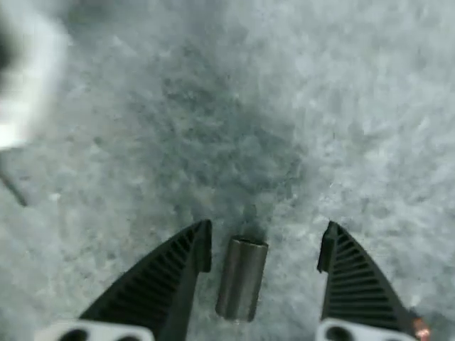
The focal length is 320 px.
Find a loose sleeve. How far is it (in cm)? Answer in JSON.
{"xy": [242, 279], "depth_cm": 13.9}
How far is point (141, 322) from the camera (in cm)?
7.9
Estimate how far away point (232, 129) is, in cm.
16.0
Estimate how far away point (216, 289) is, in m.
0.154
